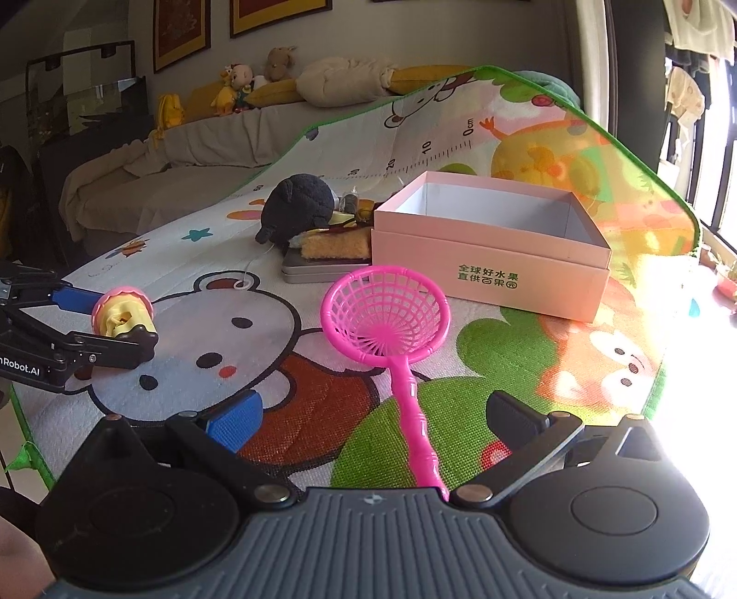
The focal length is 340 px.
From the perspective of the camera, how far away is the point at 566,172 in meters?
0.437

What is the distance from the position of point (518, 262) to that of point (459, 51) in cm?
134.8

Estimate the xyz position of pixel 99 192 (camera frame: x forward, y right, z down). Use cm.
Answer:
(145.4, -160.7, -69.7)

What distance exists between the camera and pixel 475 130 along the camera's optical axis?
0.554 m

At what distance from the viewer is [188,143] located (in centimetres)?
164.2

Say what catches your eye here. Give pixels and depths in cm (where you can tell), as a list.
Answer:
- pink net scoop (387, 323)
- pink box (493, 258): 25.5 cm

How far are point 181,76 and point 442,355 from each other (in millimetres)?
2556

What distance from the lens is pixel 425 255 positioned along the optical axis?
0.905 ft

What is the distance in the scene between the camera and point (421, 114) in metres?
0.693

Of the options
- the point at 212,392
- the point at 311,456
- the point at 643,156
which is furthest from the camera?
the point at 643,156

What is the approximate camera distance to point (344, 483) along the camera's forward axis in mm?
151

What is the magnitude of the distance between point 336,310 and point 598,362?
0.195 metres

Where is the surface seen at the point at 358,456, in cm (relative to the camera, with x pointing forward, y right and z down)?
(16.4, -0.7, 7.4)

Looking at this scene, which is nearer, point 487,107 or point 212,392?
point 212,392

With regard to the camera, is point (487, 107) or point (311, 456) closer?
point (311, 456)

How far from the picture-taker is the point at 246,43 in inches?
55.19

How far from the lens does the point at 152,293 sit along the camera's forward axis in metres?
0.303

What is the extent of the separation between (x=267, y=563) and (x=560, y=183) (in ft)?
1.816
